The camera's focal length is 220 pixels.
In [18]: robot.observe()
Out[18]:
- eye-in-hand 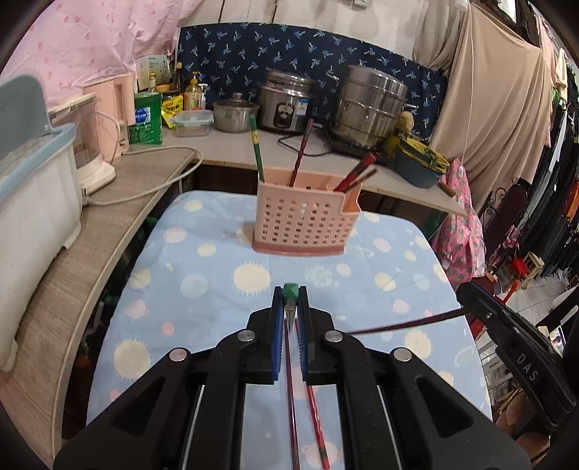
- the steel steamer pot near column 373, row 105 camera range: 67.0 centimeters
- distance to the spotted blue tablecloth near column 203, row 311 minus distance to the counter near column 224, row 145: -38.3 centimeters
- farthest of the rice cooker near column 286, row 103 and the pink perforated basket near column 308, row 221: the rice cooker
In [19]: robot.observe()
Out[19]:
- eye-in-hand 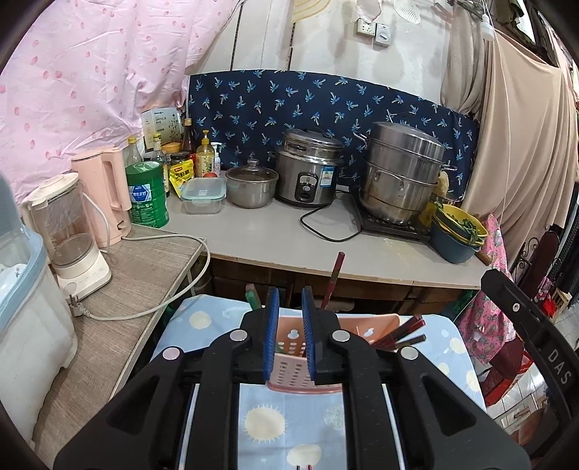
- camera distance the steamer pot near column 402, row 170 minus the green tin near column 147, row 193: 9.6 centimeters
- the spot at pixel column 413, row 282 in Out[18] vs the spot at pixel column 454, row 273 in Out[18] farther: the spot at pixel column 454, row 273 in Out[18]
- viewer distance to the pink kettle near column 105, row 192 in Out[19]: 38.4 centimeters
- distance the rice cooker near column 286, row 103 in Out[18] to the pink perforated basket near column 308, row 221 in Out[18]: 61.8 centimeters
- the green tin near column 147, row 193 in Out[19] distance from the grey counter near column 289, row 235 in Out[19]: 43.0 centimeters
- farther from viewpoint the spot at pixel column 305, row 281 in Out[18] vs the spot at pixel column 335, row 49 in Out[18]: the spot at pixel column 335, row 49 in Out[18]
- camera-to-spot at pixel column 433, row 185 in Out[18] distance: 79.0 centimeters
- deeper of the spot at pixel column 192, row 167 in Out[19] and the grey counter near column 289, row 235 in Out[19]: the spot at pixel column 192, row 167 in Out[19]
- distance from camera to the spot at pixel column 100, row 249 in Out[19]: 41.5 centimeters
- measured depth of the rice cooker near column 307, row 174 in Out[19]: 73.1 centimeters
